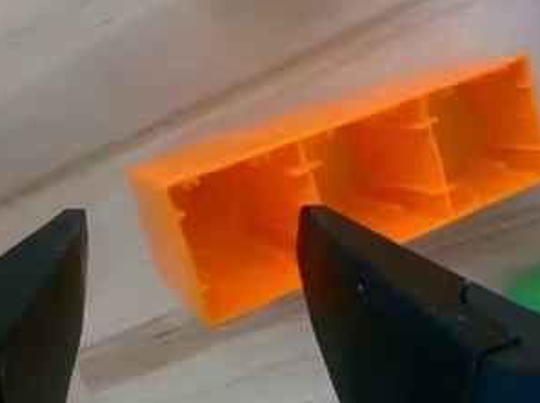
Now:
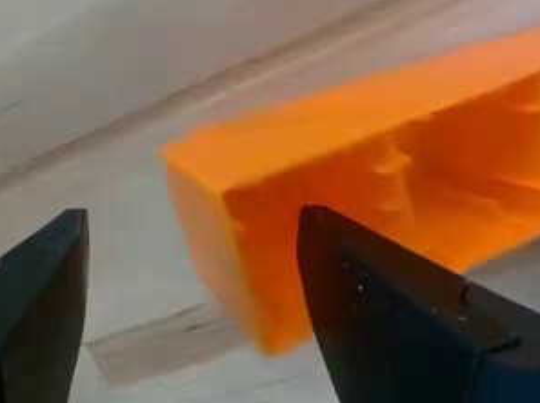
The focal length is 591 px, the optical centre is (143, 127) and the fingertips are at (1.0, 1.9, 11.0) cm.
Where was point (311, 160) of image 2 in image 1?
[238, 162]
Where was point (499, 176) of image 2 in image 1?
[396, 184]
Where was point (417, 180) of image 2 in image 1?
[327, 186]
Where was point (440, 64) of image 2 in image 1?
[357, 100]
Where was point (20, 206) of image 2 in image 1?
[10, 227]
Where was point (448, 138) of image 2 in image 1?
[352, 152]
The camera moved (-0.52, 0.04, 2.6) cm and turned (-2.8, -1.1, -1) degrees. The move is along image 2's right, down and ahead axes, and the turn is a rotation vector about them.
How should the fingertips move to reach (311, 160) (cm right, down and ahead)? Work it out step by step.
Match in image 1: (238, 162)
Lens distortion: small
Corrected for the turn = (238, 162) rotated by (2.8, 1.1, 1) degrees = (249, 135)
Parallax in x = 249 - 311 = -62 px
Pixels from centre = 249 - 143 = 106 px
Depth = (focal length × move right - pixels from centre × move ahead) / parallax = (591 × (-0.52) - 106 × 2.6) / (-62) = (-307.32 - 275.6) / (-62) = -582.92 / (-62) = 9.4 cm
Right of the camera = (x - centre x) × depth / focal length = (311 - 143) × 9.4 / 591 = 2.7 cm
Down from the camera = (y - centre y) × depth / focal length = (160 - 127) × 9.4 / 591 = 0.5 cm
Offset = (right, down, depth) - fingertips = (2.7, 0.5, 9.4) - (1.0, 1.9, 11.0) = (1.7, -1.4, -1.6) cm
Between the fingers? no
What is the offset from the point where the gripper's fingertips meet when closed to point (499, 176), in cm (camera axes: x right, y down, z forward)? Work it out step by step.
Match in image 1: (396, 184)
Lens distortion: small
Corrected for the turn = (396, 184) rotated by (2.8, 1.1, 1) degrees = (408, 160)
Parallax in x = 408 - 499 = -91 px
Pixels from centre = 408 - 143 = 265 px
Depth = (focal length × move right - pixels from centre × move ahead) / parallax = (591 × (-0.52) - 265 × 2.6) / (-91) = (-307.32 - 689) / (-91) = -996.32 / (-91) = 10.9 cm
Right of the camera = (x - centre x) × depth / focal length = (499 - 143) × 10.9 / 591 = 6.6 cm
Down from the camera = (y - centre y) × depth / focal length = (176 - 127) × 10.9 / 591 = 0.9 cm
Offset = (right, down, depth) - fingertips = (6.6, 0.9, 10.9) - (1.0, 1.9, 11.0) = (5.6, -1.0, -0.1) cm
Between the fingers? no
